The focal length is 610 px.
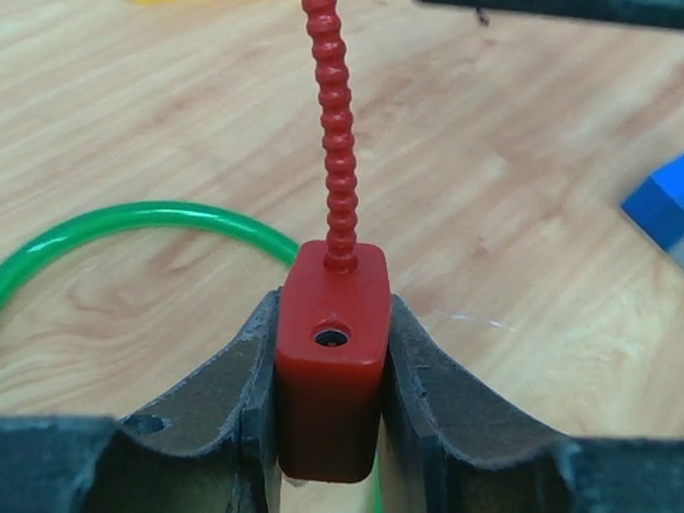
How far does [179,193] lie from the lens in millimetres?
325

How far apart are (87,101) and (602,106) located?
13.19 inches

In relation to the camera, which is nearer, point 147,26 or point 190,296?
point 190,296

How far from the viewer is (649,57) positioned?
459mm

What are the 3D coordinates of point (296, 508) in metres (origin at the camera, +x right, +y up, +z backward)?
(-0.019, -0.104, -0.258)

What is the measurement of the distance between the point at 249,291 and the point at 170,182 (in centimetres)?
7.7

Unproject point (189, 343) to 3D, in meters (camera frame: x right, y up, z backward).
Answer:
(-0.071, -0.040, -0.285)

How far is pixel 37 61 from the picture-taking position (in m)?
0.352

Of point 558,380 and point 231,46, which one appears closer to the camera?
point 558,380

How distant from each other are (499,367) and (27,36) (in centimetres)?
33.1

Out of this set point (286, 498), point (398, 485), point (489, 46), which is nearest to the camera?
point (398, 485)

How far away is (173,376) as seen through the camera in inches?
10.87

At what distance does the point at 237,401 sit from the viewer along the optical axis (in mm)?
85

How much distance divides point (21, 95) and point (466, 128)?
0.263 m

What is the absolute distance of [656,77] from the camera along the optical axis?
17.66 inches

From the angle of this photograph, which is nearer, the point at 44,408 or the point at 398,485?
the point at 398,485

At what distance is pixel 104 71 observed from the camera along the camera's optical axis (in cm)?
35.7

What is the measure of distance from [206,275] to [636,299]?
23.6cm

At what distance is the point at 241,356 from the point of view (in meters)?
0.103

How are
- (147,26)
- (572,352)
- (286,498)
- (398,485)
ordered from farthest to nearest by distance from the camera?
(147,26), (572,352), (286,498), (398,485)

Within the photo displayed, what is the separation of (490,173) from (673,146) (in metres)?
0.144

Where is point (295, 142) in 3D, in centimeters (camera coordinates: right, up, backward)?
(-2.7, 6.7, -35.6)

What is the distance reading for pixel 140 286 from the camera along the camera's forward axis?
29.5 cm
